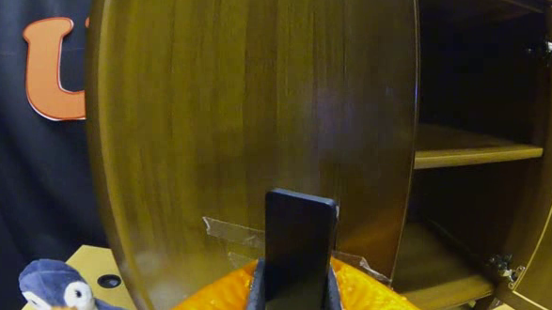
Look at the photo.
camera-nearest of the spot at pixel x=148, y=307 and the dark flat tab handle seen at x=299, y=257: The dark flat tab handle seen at x=299, y=257.
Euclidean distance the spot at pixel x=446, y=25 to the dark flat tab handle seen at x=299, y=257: 52 centimetres.
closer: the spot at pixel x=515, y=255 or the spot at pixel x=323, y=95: The spot at pixel x=323, y=95.
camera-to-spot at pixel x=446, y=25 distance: 43 centimetres.
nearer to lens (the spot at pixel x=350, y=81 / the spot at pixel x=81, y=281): The spot at pixel x=350, y=81.
